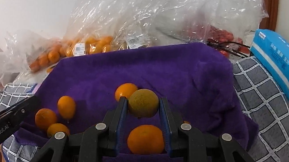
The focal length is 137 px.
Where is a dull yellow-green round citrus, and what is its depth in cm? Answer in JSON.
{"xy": [143, 102], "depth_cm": 10.8}
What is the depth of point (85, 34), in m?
0.346
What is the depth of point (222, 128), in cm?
13.5
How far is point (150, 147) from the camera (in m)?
0.117
